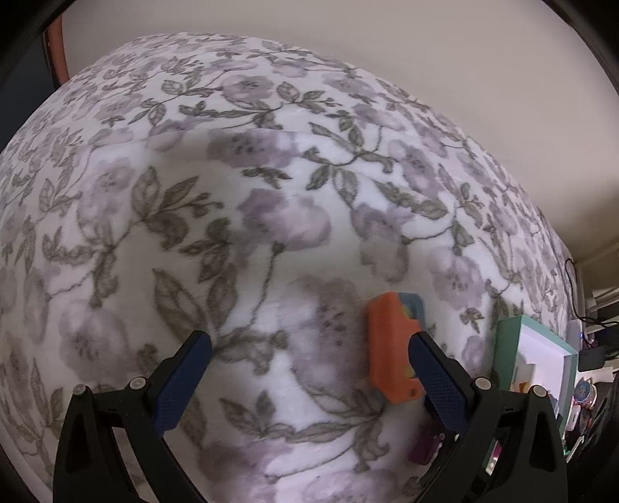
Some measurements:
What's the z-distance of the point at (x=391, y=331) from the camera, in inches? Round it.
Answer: 5 in
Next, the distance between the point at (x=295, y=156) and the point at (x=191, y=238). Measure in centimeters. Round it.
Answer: 10 cm
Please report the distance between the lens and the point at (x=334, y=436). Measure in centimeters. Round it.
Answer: 12 cm
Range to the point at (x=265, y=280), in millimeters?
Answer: 144 mm
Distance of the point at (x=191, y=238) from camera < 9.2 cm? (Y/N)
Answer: N
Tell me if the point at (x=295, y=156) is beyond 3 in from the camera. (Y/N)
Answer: Y
